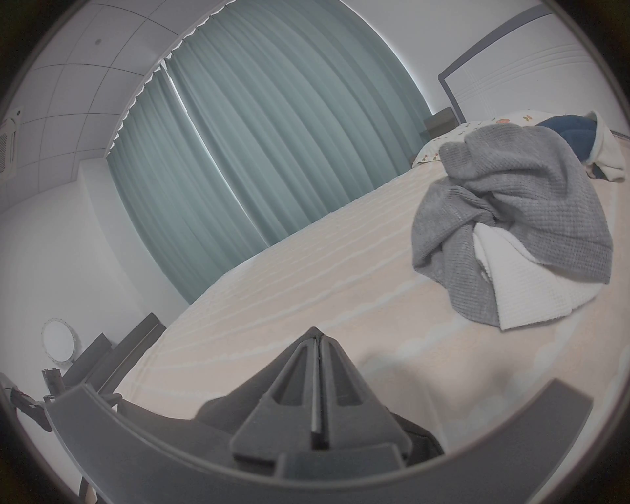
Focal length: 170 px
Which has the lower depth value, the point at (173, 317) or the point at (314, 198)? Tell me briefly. The point at (314, 198), I think.
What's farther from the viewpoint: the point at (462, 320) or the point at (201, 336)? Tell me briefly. It would be the point at (201, 336).
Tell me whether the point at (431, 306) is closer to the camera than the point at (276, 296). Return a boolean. True
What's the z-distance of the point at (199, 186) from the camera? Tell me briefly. The camera is 1.339 m from the point at (199, 186).
